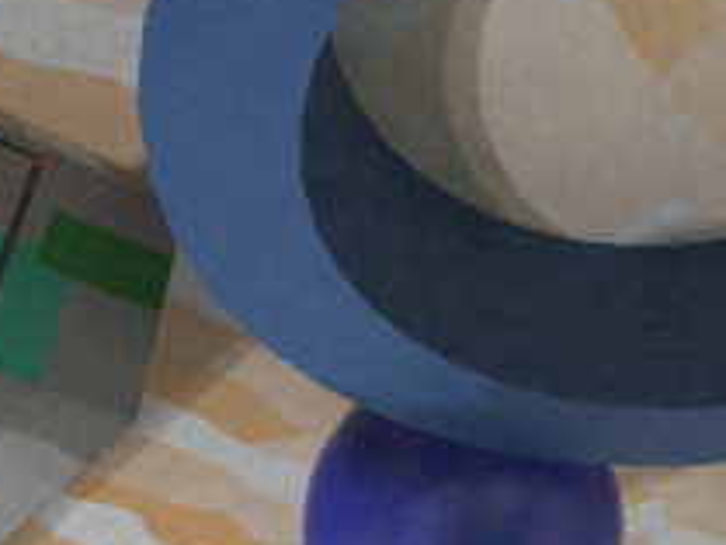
Looking at the surface at (588, 459) and the surface at (279, 175), the camera sits closer to the surface at (279, 175).
In the real scene, the surface at (5, 258) and the surface at (356, 525) are separated by 5cm, point to point.
The camera is separated from the surface at (356, 525) by 14cm.
In camera coordinates, the surface at (689, 130) has a depth of 12cm.
The camera's distance to the surface at (137, 459) comes out to 19cm.
